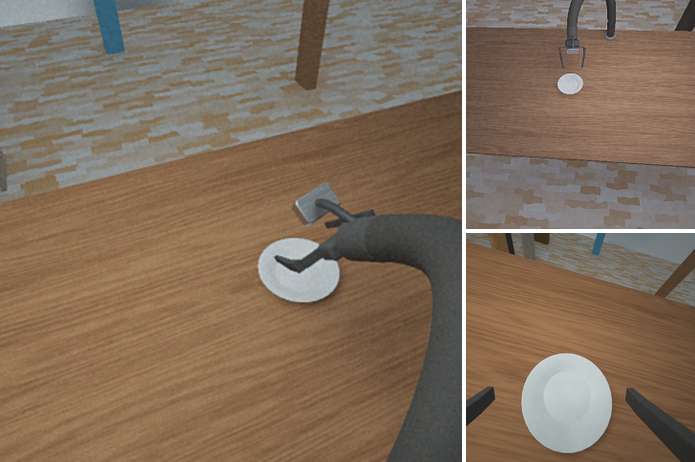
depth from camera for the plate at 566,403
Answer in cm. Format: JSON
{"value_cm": 21.3}

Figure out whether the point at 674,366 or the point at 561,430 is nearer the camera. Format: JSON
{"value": "point at 561,430"}

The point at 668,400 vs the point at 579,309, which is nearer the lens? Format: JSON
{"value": "point at 668,400"}

